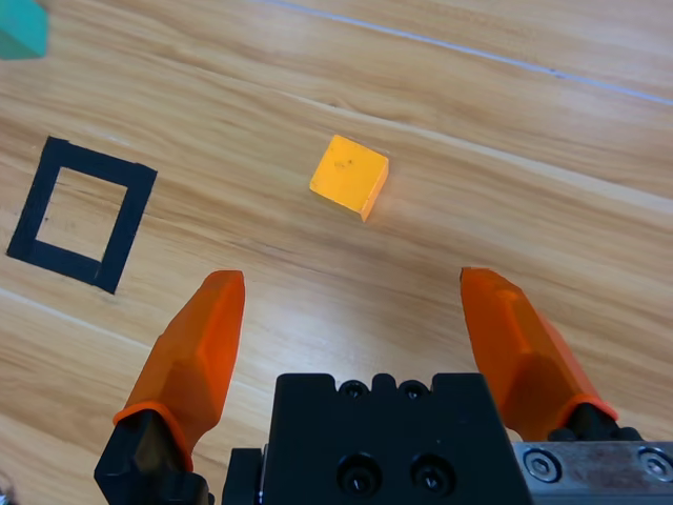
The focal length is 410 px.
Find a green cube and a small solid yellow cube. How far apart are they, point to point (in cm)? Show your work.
Green cube: at (24, 25), depth ≈ 32.0 cm
Small solid yellow cube: at (351, 173), depth ≈ 26.4 cm
Difference in the image plane ≈ 28.5 cm
Depth difference = 32.0 - 26.4 = 5.6 cm
Straight-line distance = √(difference in the image plane² + depth difference²) = √(28.5² + 5.6²) = 29.0 cm
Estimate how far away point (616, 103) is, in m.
0.285
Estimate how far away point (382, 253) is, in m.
0.298
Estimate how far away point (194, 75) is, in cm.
32.3
